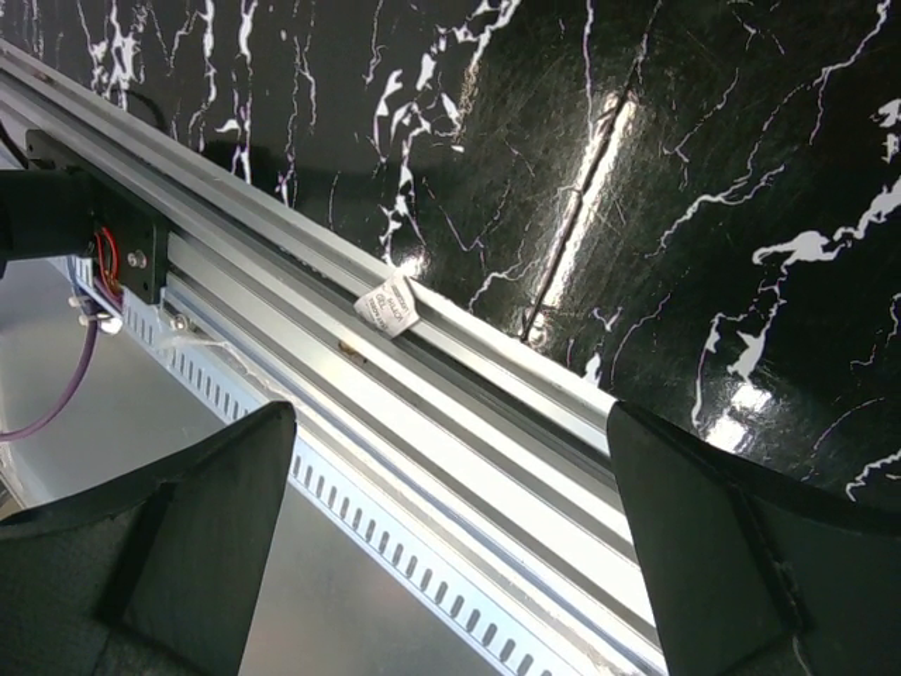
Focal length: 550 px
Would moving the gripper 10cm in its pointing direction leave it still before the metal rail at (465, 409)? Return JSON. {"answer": false}
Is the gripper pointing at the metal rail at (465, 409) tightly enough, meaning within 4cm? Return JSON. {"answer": false}
